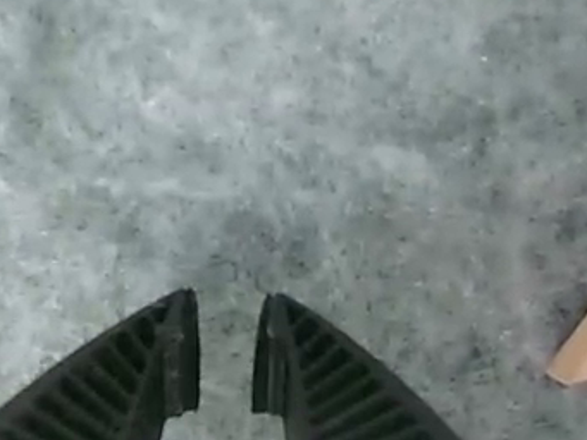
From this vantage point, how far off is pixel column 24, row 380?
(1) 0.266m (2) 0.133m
(2)

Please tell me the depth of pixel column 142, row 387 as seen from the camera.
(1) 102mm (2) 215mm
(1)

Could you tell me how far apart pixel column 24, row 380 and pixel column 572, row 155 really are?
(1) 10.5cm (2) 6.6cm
(1)

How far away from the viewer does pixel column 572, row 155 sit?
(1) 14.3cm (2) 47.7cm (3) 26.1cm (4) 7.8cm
(1)

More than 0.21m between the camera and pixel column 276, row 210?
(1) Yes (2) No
(2)

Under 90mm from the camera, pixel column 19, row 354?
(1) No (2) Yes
(1)

